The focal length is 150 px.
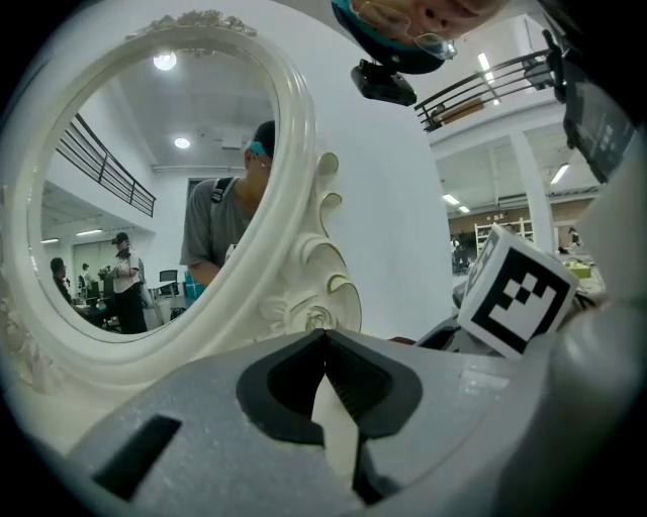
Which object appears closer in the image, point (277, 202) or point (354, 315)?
point (277, 202)

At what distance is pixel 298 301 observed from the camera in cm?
16.1

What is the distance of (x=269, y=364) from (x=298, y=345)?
23mm

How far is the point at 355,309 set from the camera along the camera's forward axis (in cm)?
20.2

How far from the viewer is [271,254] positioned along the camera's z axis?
0.482 feet

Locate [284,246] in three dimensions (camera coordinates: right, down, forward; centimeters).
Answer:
(-4.1, -0.8, 15.4)

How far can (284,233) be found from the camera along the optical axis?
0.156 meters

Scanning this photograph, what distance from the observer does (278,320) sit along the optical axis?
6.00 inches

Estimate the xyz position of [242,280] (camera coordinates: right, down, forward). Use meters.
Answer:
(-0.076, 0.023, 0.130)

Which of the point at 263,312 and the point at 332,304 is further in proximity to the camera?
the point at 332,304

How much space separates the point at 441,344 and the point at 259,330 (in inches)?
8.12

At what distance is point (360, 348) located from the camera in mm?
75

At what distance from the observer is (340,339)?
88 millimetres

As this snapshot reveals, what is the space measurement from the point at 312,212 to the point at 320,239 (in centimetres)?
3.4

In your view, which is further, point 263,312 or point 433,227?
point 433,227

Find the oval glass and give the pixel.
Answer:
[152, 192]

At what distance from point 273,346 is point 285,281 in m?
0.087

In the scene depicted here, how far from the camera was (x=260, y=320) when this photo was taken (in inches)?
5.64
